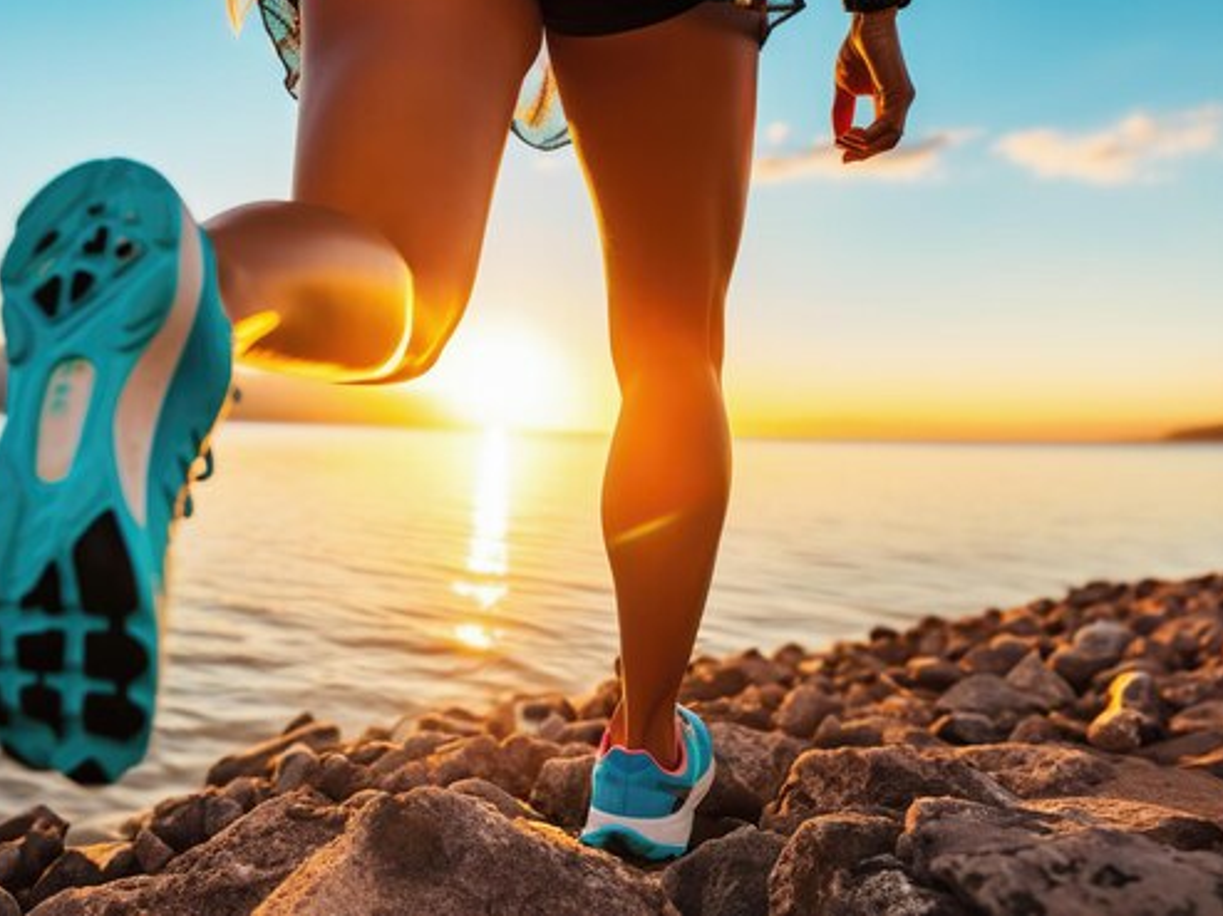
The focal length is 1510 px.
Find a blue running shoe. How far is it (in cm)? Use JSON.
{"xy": [90, 467], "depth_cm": 64.2}
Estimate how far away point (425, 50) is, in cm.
83.0
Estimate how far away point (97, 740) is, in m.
0.637
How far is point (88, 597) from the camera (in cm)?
62.9
